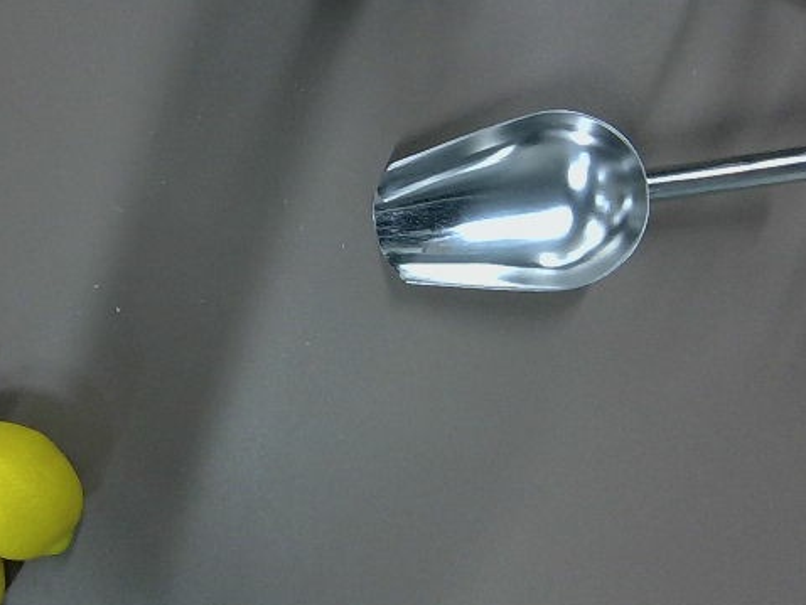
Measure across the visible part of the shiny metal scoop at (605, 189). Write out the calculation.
Actual size ~ 8.1 cm
Endpoints: (582, 114), (627, 257)
Size in the image = sqrt((627 - 582)**2 + (257 - 114)**2) = 150 px
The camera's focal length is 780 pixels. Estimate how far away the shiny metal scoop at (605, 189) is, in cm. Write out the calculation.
Distance = focal length * actual size / size in the image = 780 * 8.1 / 150 = 42.1 cm
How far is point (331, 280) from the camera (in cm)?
47.2
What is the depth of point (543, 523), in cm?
47.7
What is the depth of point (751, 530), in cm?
47.2
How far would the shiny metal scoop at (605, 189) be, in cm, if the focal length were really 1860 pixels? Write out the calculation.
Distance = focal length * actual size / size in the image = 1860 * 8.1 / 150 = 100.4 cm
